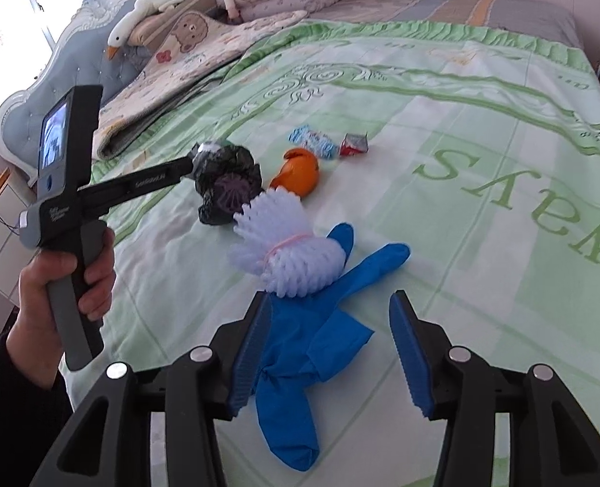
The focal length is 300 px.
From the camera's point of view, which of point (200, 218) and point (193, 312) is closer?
point (193, 312)

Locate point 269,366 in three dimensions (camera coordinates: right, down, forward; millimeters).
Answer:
(-20, 74, 168)

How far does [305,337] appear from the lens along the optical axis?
0.558 feet

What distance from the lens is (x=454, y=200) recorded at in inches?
8.88

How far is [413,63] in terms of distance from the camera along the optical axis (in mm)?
420

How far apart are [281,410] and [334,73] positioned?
52.4 cm

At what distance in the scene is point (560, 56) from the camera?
0.321m

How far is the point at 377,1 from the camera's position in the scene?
96.7 cm

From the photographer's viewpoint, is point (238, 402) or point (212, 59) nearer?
point (238, 402)

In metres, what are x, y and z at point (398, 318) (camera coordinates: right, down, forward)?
(0.036, 0.028, 0.104)

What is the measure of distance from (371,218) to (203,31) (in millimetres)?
1519

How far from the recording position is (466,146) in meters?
0.257

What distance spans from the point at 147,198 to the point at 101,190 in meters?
0.250

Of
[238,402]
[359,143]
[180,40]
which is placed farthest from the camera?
[180,40]

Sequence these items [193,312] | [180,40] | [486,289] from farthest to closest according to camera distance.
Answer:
[180,40], [193,312], [486,289]

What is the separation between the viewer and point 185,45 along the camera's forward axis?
118.6cm

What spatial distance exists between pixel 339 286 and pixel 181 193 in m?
0.282

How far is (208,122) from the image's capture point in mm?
508

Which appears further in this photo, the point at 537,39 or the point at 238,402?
the point at 537,39

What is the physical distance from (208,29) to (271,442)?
1.656 m

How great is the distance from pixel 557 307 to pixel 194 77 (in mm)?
877

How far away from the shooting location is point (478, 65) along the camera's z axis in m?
0.353

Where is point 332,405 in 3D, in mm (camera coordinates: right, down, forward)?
(18, 101, 162)
